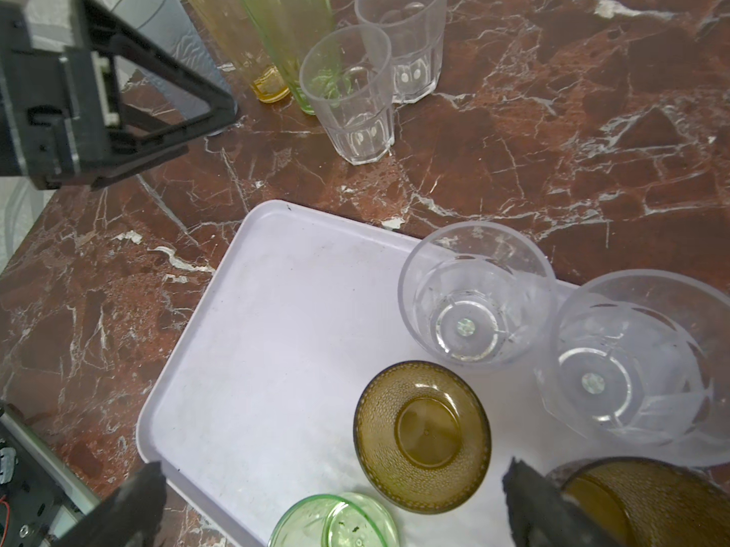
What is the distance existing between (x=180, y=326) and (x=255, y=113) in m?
0.278

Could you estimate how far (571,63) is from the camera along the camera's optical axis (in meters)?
0.358

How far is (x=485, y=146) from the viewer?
34.6cm

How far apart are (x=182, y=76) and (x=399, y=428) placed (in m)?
0.257

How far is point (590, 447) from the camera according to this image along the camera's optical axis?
0.238 m

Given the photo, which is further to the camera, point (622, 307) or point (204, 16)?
point (204, 16)

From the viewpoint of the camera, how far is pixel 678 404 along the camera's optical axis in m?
0.208

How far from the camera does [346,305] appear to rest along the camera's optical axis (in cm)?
31.3

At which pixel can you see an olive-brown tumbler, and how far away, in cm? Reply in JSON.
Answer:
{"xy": [423, 440], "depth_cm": 25.7}

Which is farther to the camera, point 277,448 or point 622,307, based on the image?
point 277,448

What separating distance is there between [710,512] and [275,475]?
0.254 metres

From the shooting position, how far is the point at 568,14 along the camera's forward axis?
382 mm

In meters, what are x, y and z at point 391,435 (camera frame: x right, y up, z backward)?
(0.019, -0.115, -0.257)

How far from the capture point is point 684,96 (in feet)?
1.050

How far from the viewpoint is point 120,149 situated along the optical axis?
0.488ft

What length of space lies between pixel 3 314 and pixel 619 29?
79.8 cm

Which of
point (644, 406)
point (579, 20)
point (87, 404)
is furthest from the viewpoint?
point (579, 20)

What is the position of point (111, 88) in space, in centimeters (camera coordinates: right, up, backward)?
(-11.7, 7.9, -14.8)
